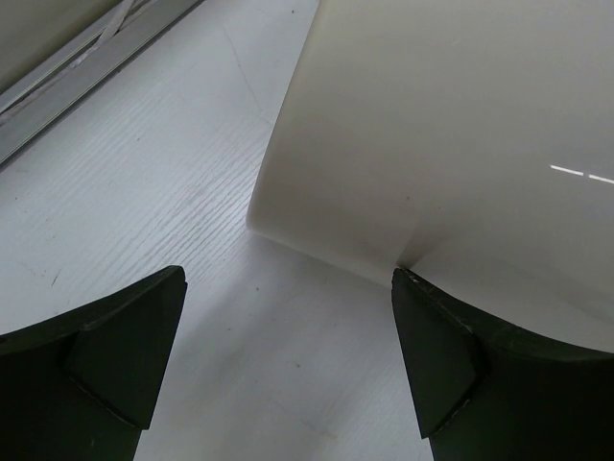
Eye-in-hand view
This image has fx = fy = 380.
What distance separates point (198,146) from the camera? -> 11.7 inches
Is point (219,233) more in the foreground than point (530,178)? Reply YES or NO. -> NO
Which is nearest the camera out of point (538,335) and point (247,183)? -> Point (538,335)
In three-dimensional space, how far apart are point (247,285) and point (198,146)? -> 4.6 inches
